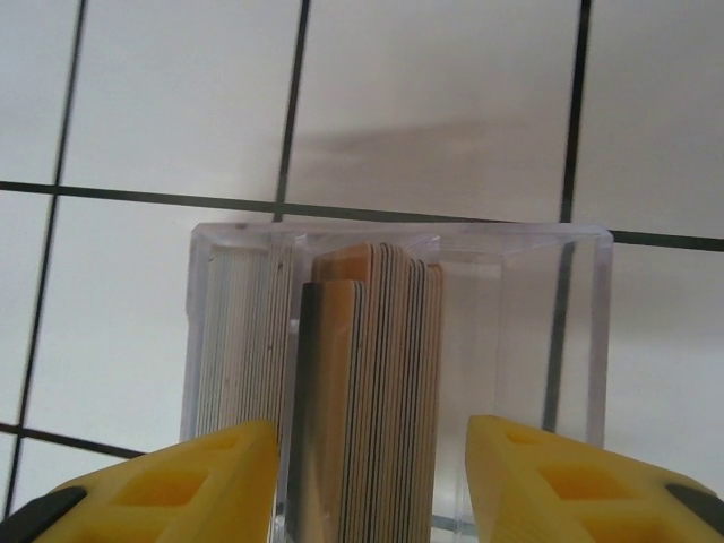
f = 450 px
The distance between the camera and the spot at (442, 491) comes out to 14.8 cm.
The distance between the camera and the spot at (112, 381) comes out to 17.4 cm.
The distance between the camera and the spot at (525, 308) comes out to 14.7 cm.
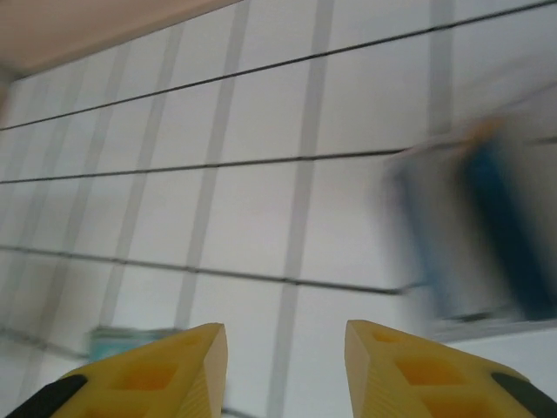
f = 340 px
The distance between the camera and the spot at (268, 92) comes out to 32.2 cm.
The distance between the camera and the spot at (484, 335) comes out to 19.4 cm.
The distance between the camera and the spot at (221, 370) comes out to 8.7 cm.
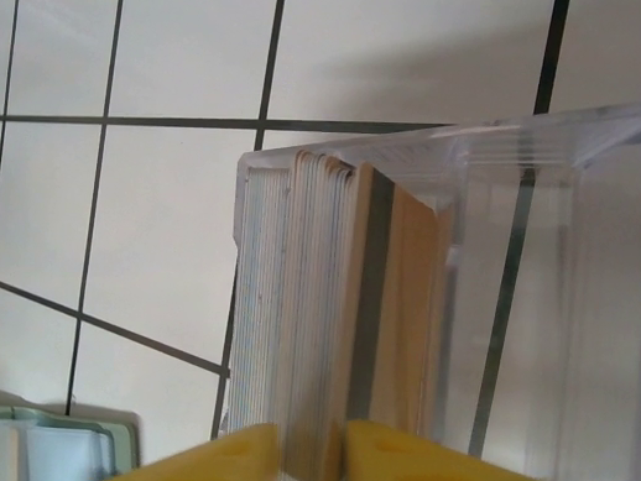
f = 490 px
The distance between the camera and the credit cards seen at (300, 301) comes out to 9.9 cm.
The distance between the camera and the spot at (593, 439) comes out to 13.0 cm.
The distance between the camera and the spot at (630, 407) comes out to 12.6 cm.
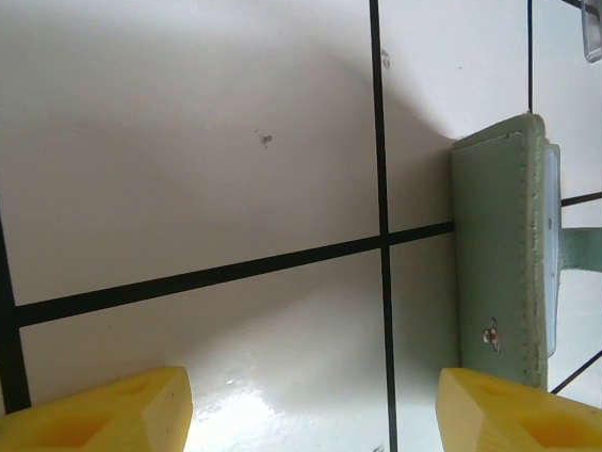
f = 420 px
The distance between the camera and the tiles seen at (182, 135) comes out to 9.3 cm.
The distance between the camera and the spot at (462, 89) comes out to 15.5 cm.
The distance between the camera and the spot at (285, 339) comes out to 11.2 cm.
